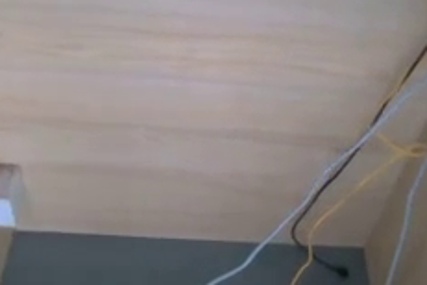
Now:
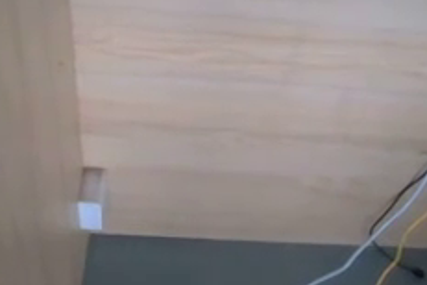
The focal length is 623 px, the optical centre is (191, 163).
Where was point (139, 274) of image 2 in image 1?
[58, 271]
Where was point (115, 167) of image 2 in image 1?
[27, 163]
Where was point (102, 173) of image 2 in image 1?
[15, 169]
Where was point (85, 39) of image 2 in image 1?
out of view
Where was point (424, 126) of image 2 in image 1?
[329, 123]
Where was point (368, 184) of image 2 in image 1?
[283, 181]
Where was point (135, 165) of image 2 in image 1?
[47, 161]
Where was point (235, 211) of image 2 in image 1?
[154, 209]
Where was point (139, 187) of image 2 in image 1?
[54, 184]
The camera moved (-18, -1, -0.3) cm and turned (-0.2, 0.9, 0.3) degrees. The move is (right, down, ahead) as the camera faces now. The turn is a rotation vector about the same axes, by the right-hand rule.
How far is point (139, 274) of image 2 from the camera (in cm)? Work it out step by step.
Same point in image 1: (58, 271)
Lens distortion: small
Without the rotation = (58, 271) rotated by (0.2, -0.9, -0.3) degrees = (48, 270)
Parallax in x = 48 − 139 = -91 px
Pixels from centre = 48 − 191 = -143 px
Depth = (focal length × move right − pixels from centre × move ahead) / parallax = (623 × (-18) − (-143) × (-0.3)) / (-91) = (-11214 − 42.9) / (-91) = -11256.9 / (-91) = 123.7 cm
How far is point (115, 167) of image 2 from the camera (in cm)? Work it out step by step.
Same point in image 1: (27, 163)
Lens distortion: small
Without the rotation = (27, 163) rotated by (0.2, -0.9, -0.3) degrees = (16, 162)
Parallax in x = 16 − 115 = -99 px
Pixels from centre = 16 − 191 = -175 px
Depth = (focal length × move right − pixels from centre × move ahead) / parallax = (623 × (-18) − (-175) × (-0.3)) / (-99) = (-11214 − 52.5) / (-99) = -11266.5 / (-99) = 113.8 cm
